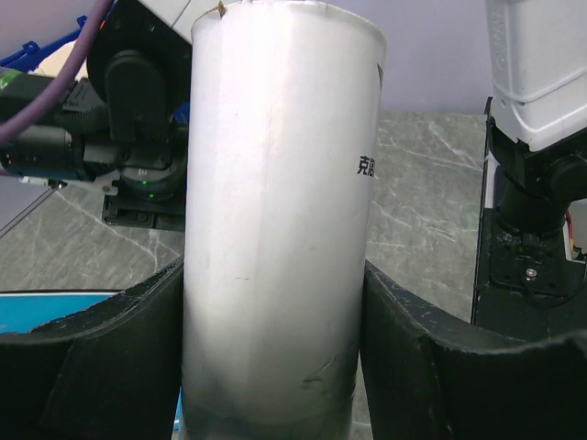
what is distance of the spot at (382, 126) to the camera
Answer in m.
roughly 0.617 m
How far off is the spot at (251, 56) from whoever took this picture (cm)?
roughly 9.1 cm
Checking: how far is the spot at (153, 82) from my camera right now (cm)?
roughly 20.5 cm
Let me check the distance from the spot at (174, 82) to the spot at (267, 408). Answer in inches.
roughly 7.6 in
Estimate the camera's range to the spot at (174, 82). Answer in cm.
roughly 21.8 cm
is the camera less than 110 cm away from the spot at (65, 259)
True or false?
true
